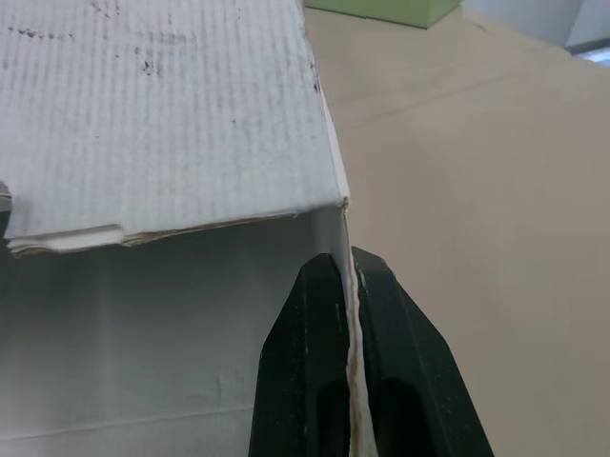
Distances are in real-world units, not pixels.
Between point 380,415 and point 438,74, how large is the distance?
314 millimetres

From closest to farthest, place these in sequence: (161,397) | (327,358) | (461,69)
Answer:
(327,358), (161,397), (461,69)

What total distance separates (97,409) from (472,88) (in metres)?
0.31

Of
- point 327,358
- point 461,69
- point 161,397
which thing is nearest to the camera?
point 327,358

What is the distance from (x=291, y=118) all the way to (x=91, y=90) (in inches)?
1.46

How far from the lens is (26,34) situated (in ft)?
0.24

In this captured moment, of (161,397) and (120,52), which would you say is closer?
(120,52)

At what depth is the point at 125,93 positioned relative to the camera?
68 mm

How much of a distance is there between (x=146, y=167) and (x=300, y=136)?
0.086 feet

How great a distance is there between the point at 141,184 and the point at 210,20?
3.8cm

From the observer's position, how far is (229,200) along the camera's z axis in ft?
0.20

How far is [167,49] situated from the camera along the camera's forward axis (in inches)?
2.83

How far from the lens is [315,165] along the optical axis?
6.3cm

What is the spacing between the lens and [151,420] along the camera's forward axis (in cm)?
12.1

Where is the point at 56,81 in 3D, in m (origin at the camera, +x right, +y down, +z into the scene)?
(-0.045, -0.028, 0.068)

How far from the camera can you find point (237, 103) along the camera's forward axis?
0.218 feet

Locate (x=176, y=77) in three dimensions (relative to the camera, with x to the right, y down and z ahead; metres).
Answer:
(-0.024, -0.029, 0.069)

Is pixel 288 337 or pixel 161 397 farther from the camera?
pixel 161 397

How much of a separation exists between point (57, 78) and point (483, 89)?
0.30 meters

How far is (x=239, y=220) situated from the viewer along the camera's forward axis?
6.1cm

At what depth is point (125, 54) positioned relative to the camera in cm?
7.1

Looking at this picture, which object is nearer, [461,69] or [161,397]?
[161,397]

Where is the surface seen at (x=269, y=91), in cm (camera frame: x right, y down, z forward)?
(-0.6, -2.5, 6.7)
